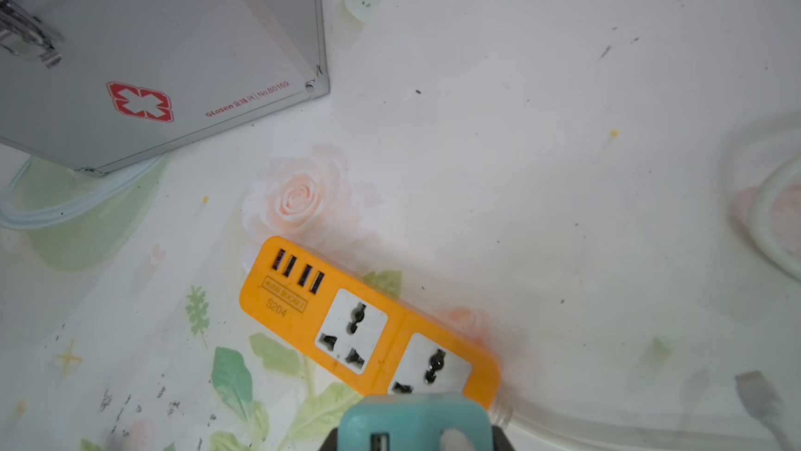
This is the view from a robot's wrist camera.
Q1. Teleop here, how wide is the orange power strip at (384, 347) so I can set the jaws?
A1. 49 mm

Q2. From the camera, how far is the teal adapter at (390, 430)?
A2. 86 mm

Q3. Check the length of the orange power strip at (384, 347).
A3. 158 mm

Q4. which of the orange power strip at (384, 347) and the metal first-aid case at (127, 62) does the camera see from farther away
A4. the metal first-aid case

